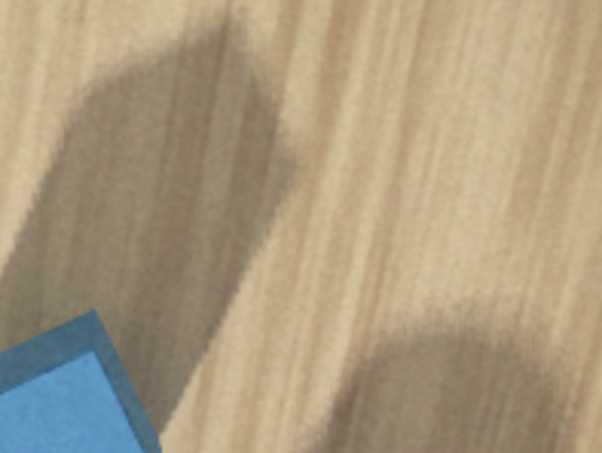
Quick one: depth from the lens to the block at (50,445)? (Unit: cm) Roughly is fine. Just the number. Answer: 15
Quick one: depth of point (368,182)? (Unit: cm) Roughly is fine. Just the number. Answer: 20
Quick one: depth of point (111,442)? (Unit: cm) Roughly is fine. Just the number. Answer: 15
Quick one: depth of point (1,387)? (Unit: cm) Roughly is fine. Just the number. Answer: 15
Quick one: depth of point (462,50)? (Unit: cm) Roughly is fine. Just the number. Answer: 20
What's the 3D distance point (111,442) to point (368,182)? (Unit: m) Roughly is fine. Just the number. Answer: 0.09
